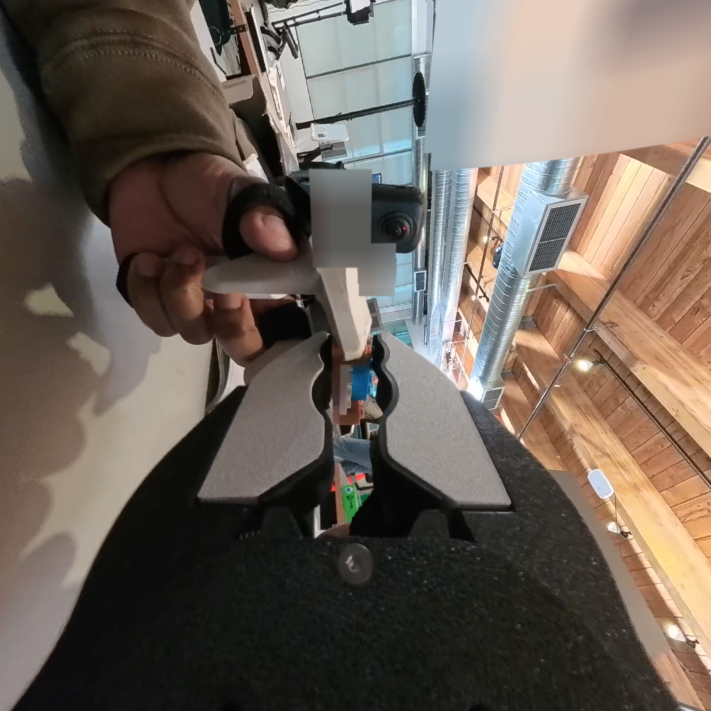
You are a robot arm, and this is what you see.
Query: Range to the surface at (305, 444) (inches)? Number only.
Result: 3.0
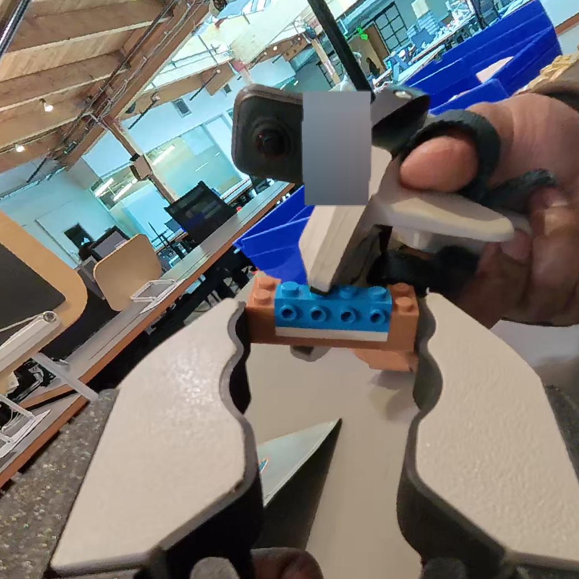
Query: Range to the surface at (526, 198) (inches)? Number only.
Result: 7.1
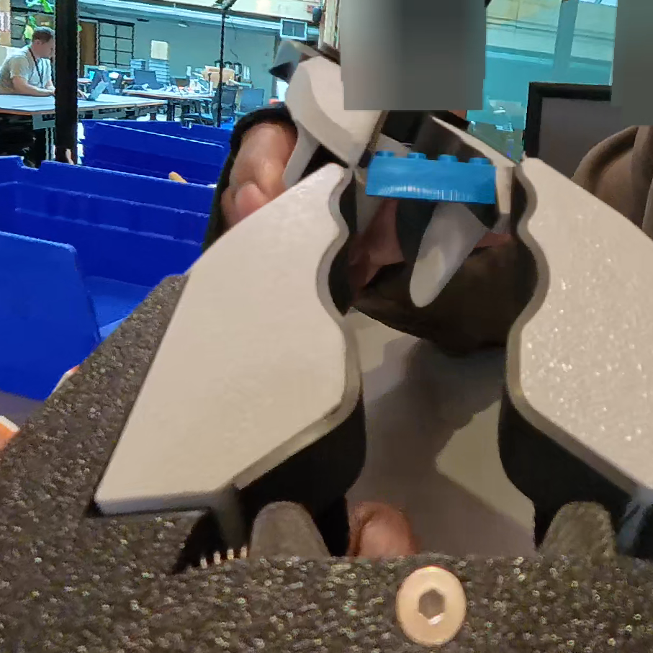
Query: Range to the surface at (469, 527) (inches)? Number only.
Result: 11.6
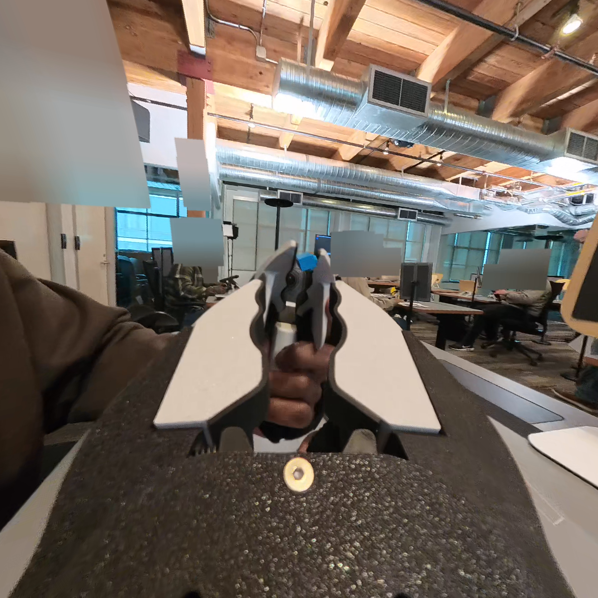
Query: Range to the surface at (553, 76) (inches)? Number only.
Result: 106.2
